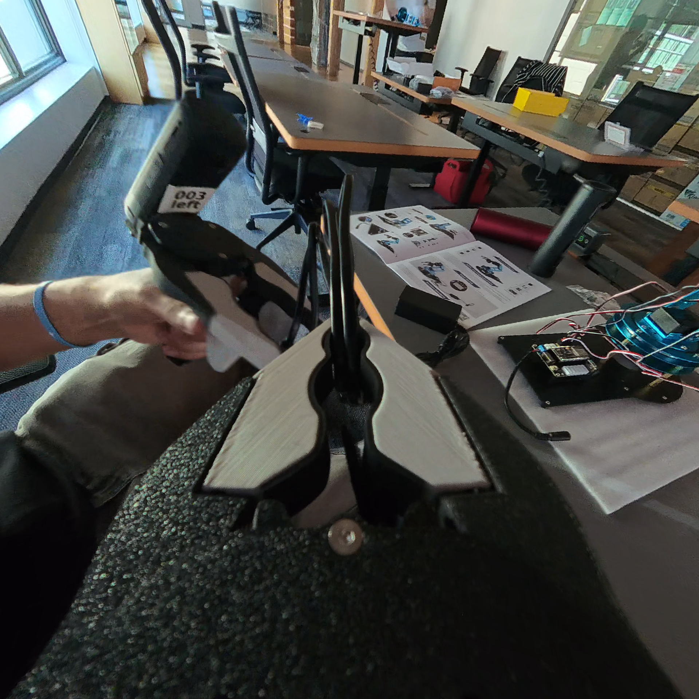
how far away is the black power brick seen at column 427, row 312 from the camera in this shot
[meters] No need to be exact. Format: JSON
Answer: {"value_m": 0.47}
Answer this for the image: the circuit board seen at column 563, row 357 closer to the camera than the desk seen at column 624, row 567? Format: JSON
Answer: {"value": false}
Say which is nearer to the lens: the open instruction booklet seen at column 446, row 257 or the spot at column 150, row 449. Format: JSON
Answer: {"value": "spot at column 150, row 449"}
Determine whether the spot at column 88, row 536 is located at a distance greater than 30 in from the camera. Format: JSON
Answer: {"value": false}
